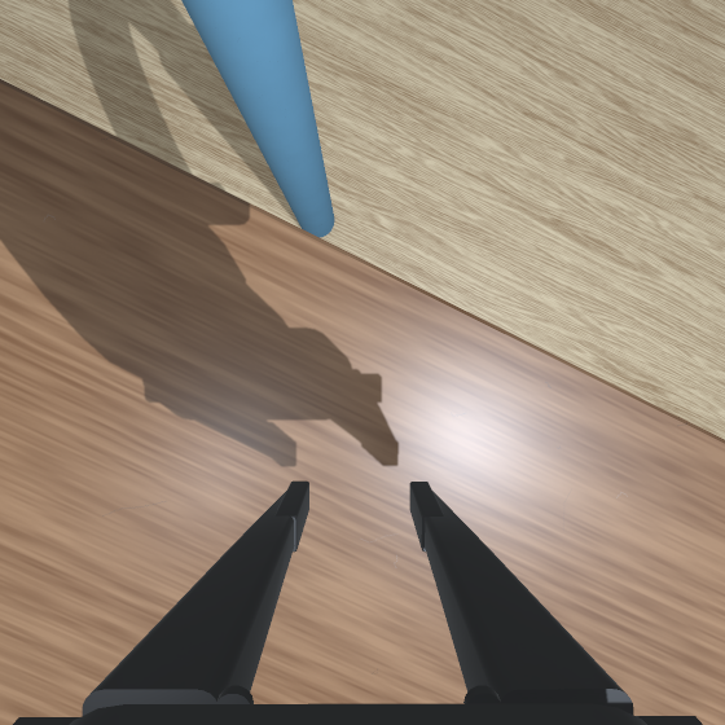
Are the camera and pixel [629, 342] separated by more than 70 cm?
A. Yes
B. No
A
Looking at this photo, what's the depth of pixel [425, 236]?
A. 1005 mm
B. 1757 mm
A
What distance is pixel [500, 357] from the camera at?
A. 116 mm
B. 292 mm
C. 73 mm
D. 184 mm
D
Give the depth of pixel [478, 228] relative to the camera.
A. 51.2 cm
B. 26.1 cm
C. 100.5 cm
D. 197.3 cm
C
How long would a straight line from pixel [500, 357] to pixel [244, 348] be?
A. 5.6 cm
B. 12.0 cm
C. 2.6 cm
B
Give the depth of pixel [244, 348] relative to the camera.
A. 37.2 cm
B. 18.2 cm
B
